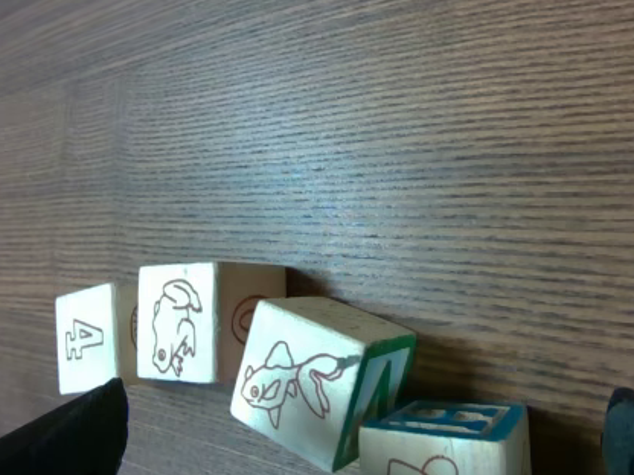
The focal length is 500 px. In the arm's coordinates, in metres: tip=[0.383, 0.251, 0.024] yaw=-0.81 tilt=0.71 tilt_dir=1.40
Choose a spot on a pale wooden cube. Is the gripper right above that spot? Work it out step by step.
Pale wooden cube: at (198, 297)
Spot straight below the gripper: (400, 395)
Gap right in the image: about -0.049 m
Gap up in the image: about 0.021 m
Image right, in the arm's axes = (cos(yaw), sin(yaw)) = (cos(-0.81), sin(-0.81)) = (0.689, -0.724)
Image up, in the arm's axes = (-sin(yaw), cos(yaw)) = (0.724, 0.689)
Move = gap right * image right + gap up * image up = -0.049 * (0.689, -0.724) + 0.021 * (0.724, 0.689) = (-0.019, 0.050) m
Target = tip + move = (0.383, 0.251) + (-0.019, 0.050) = (0.364, 0.301) m
Length of the move = sqrt((-0.019)^2 + 0.050^2) = 0.053 m
Lined up (within 0.02 m)? 0.053 >= 0.02, so no
